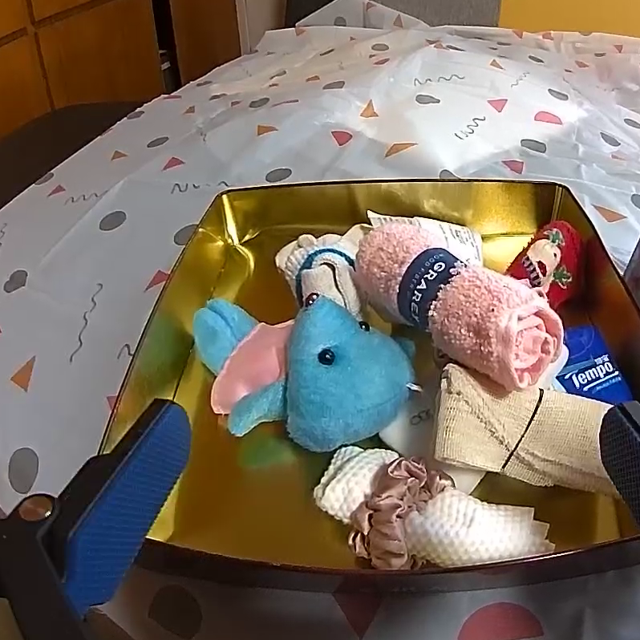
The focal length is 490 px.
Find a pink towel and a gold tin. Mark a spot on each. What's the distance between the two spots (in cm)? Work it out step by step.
Pink towel: pixel (488, 321), depth ≈ 19.5 cm
Gold tin: pixel (239, 516), depth ≈ 21.5 cm
Difference in the image plane ≈ 15.7 cm
Depth difference = 21.5 - 19.5 = 2.0 cm
Total distance = √(difference in the image plane² + depth difference²) = √(15.7² + 2.0²) = 15.8 cm
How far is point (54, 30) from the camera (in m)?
0.795
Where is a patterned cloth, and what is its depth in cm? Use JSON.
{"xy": [12, 350], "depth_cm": 29.6}
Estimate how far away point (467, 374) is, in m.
0.208
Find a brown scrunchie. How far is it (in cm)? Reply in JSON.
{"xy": [404, 484], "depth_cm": 18.9}
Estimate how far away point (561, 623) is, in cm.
16.9
